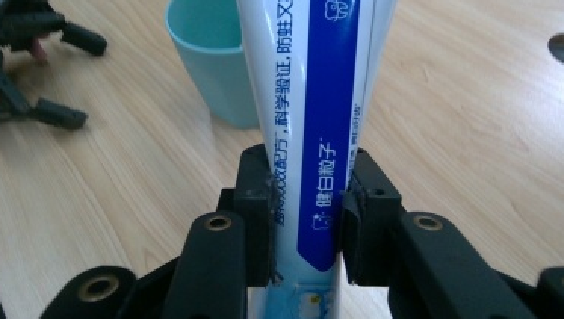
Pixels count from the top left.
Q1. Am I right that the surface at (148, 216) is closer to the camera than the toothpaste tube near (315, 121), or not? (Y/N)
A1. N.

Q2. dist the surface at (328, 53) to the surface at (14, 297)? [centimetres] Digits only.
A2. 29.1

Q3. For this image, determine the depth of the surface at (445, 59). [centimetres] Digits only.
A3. 32.1

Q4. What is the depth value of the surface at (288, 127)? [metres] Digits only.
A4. 0.076

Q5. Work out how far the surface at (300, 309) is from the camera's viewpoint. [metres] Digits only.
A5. 0.090

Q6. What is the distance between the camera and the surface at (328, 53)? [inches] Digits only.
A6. 2.8

